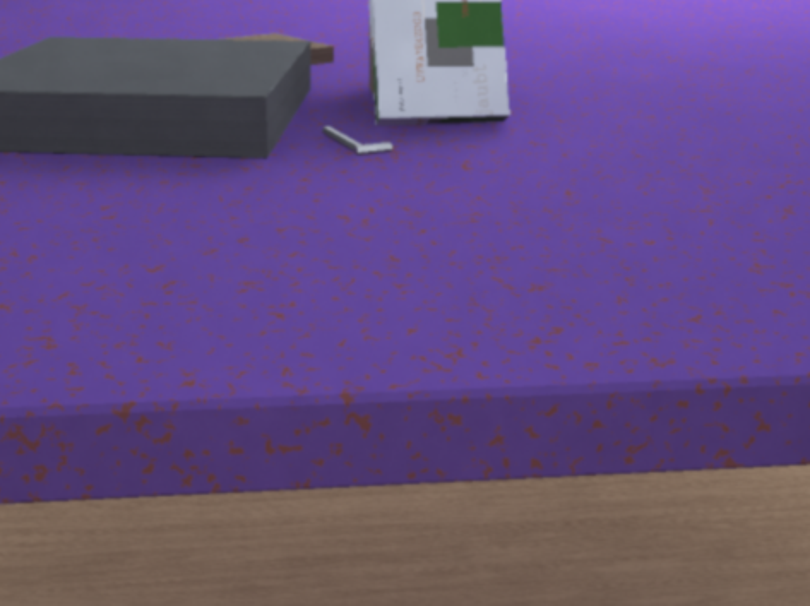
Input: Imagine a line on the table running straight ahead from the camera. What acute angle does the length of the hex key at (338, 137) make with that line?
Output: 26 degrees
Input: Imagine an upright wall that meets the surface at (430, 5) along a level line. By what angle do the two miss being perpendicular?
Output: 61 degrees
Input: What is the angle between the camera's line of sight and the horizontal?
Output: 22 degrees
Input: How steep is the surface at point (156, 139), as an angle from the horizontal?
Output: 90 degrees
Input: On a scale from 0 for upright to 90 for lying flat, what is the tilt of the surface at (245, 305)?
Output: 90 degrees
